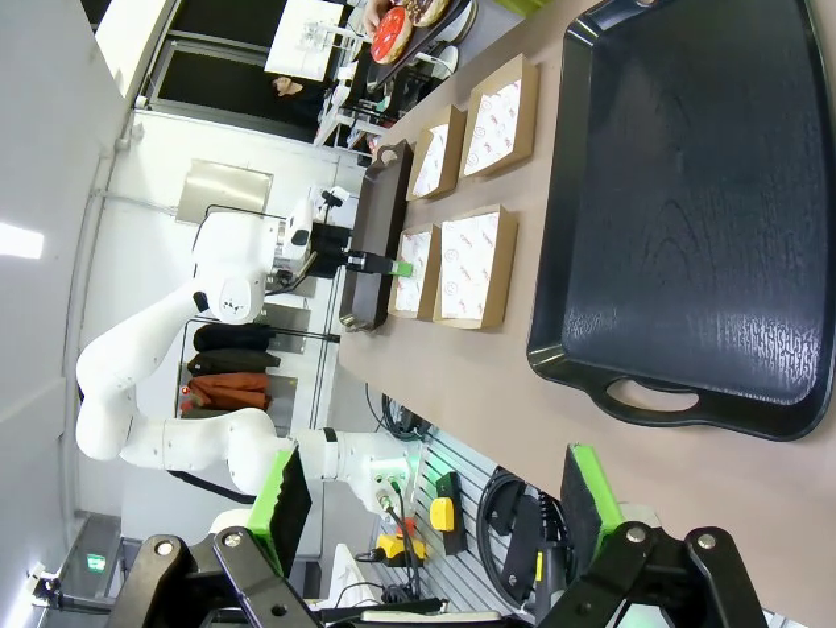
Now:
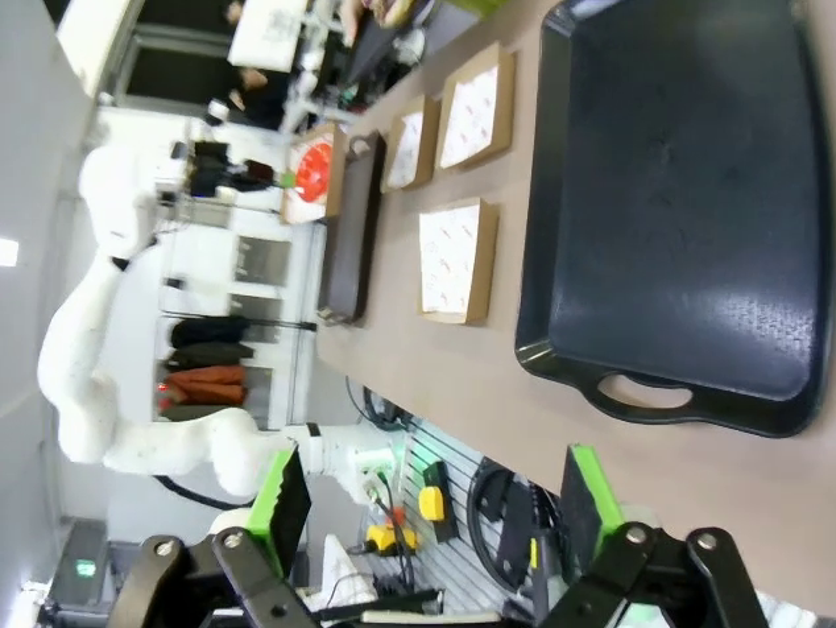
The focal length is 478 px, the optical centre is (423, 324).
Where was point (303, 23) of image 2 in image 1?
[339, 34]
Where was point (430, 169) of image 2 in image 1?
[454, 178]
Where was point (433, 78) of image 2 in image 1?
[460, 90]
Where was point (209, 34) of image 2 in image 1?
[244, 42]
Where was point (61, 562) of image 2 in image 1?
[71, 554]
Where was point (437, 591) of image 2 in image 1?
[441, 602]
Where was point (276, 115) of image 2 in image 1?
[310, 127]
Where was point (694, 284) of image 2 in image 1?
[704, 288]
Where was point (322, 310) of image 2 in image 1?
[345, 317]
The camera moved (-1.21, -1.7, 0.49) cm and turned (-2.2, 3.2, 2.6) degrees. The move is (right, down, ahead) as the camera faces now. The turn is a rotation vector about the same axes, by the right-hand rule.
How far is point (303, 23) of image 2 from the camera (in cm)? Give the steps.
Match in image 1: (339, 34)
Lens distortion: too large to triangulate
Estimated depth ≈ 254.5 cm
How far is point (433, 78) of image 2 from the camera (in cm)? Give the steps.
Match in image 1: (460, 90)
Lens distortion: too large to triangulate
Estimated depth ≈ 72.7 cm
